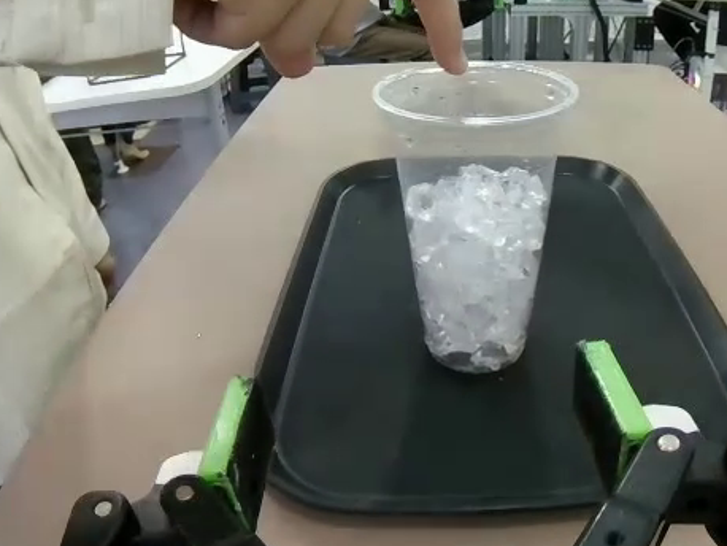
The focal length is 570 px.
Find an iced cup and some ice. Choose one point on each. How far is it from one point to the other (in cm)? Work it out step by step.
Iced cup: pixel (476, 130), depth ≈ 22.9 cm
Ice: pixel (476, 221), depth ≈ 24.7 cm
Difference across the image ≈ 3.7 cm
Depth difference = 24.7 − 22.9 = 1.8 cm
Straight-line distance = √(difference across the image² + depth difference²) = √(3.7² + 1.8²) = 4.1 cm
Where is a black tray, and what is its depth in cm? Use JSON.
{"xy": [384, 432], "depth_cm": 26.6}
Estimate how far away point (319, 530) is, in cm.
22.2
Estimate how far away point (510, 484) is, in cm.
23.5
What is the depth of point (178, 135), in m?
2.899
